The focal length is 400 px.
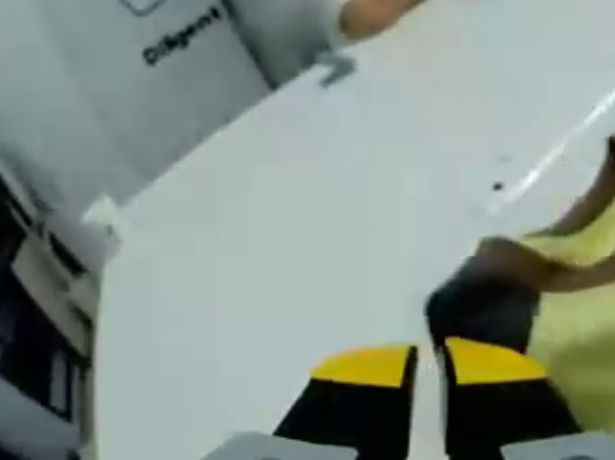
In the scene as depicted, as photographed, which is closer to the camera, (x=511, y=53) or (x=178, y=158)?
(x=511, y=53)

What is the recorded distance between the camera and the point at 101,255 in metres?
2.275

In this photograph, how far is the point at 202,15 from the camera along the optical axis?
82.95 inches

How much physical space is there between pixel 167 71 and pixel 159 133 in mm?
376

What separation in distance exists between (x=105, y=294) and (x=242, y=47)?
2096 millimetres

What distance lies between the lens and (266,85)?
243.4 centimetres

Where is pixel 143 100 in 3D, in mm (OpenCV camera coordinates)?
(-1042, -727, 2203)

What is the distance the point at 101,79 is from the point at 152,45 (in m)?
0.371

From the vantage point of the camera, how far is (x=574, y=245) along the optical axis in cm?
17.6

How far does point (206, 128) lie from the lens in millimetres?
2422

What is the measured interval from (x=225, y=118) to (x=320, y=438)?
2.533 m

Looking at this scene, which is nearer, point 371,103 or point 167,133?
point 371,103

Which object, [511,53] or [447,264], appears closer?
[447,264]

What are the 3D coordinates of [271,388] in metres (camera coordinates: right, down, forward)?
(-0.033, 0.123, 0.295)

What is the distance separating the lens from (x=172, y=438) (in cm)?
30.8

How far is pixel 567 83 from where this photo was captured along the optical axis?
34.6 cm

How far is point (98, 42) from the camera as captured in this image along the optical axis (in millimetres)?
1948

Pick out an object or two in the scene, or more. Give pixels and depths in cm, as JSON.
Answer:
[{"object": "white table", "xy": [288, 223], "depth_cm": 43.6}]
